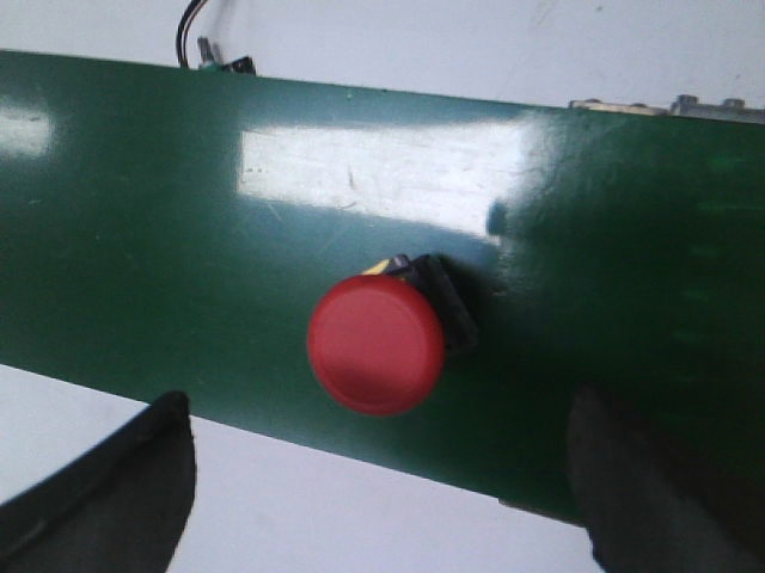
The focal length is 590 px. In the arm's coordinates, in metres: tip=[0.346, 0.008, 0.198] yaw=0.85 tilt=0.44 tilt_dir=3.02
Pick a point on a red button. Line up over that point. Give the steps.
Red button: at (375, 337)
Where the gripper would land: (434, 390)
Gap right in the picture: about -0.016 m
Gap up in the picture: about 0.014 m
Picture right, in the arm's axes = (cos(yaw), sin(yaw)) = (cos(0.85), sin(0.85)) = (0.660, 0.751)
Picture up, in the arm's axes = (-sin(yaw), cos(yaw)) = (-0.751, 0.660)
Move = gap right * picture right + gap up * picture up = -0.016 * (0.660, 0.751) + 0.014 * (-0.751, 0.660) = (-0.021, -0.003) m
Target = tip + move = (0.346, 0.008) + (-0.021, -0.003) = (0.325, 0.005) m
Length of the move = sqrt((-0.021)^2 + (-0.003)^2) = 0.021 m
Lined up to begin with (within 0.02 m)? 0.021 >= 0.02, so no
